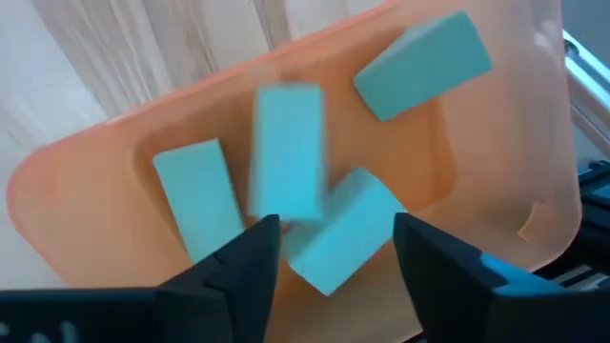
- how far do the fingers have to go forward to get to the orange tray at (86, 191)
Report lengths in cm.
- 4.6cm in the pointing direction.
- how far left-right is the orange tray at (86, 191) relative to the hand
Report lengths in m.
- Best guess: 0.123m left.
